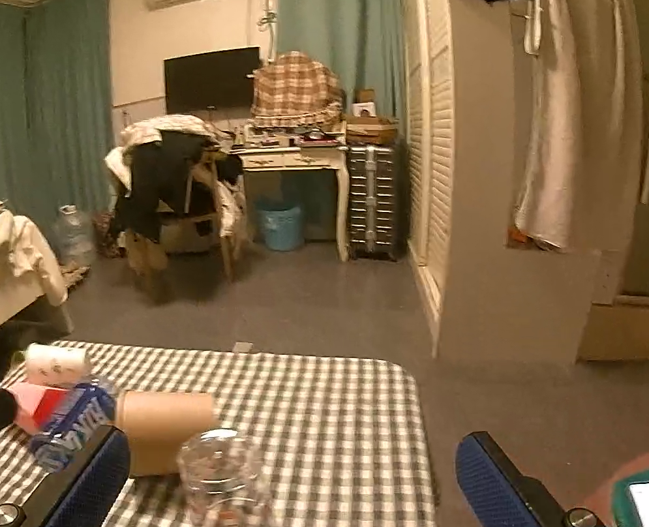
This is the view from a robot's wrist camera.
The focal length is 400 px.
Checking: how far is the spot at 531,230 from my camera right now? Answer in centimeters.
120.6 cm
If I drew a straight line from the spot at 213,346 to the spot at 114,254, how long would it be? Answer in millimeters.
1710 mm
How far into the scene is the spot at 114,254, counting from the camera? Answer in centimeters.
275.7 cm
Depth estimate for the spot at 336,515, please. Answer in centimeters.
28.9 cm
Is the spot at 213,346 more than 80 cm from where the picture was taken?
Yep
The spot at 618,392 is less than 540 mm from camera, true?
Nope
